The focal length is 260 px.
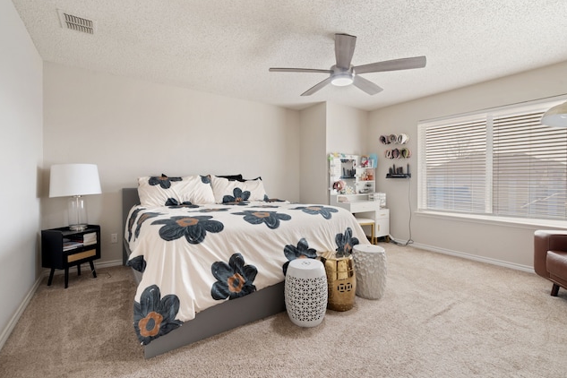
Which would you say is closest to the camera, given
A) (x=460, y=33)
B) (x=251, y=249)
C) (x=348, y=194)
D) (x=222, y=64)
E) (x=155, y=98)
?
(x=251, y=249)

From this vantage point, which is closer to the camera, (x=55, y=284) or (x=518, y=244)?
(x=55, y=284)

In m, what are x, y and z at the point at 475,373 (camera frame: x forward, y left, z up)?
(1.37, -1.03, -0.99)

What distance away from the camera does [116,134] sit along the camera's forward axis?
10.5 ft

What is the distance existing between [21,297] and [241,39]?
2842 mm

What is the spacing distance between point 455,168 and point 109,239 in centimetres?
482

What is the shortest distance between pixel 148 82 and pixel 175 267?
289 centimetres

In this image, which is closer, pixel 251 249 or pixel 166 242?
pixel 166 242

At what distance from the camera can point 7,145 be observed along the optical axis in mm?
1795

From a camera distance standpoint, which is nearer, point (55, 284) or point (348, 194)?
point (55, 284)

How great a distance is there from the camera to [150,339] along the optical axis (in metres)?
1.42

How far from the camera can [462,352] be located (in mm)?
1533

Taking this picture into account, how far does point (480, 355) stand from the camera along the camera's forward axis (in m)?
1.51

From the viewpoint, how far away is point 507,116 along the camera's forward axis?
128 inches

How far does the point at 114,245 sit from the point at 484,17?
174 inches

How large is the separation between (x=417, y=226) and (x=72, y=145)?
4.84 metres

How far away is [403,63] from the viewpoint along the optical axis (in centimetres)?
217

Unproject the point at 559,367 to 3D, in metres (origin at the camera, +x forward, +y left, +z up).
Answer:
(1.41, -1.52, -0.98)

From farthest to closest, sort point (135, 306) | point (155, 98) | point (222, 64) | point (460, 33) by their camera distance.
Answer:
point (155, 98) > point (222, 64) > point (460, 33) > point (135, 306)

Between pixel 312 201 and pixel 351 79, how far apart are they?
2448 mm

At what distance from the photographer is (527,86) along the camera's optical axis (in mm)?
3004

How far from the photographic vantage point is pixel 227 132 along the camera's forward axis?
4.04 metres

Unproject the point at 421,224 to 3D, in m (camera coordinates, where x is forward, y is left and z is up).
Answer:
(4.02, -2.17, -0.56)
